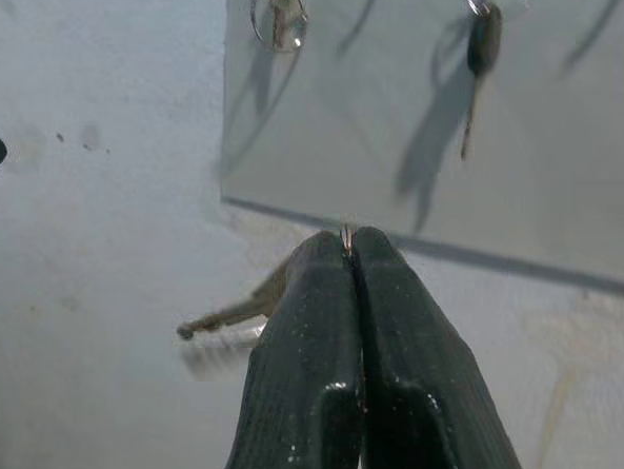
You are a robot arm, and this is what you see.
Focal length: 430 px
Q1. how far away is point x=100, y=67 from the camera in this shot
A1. 0.353 meters

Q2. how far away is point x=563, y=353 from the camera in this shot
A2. 0.266 meters

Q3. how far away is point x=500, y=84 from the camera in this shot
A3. 0.231 meters

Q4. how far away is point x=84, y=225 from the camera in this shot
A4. 0.419 meters

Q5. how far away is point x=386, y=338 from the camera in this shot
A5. 0.064 meters

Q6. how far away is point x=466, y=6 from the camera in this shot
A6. 0.227 meters

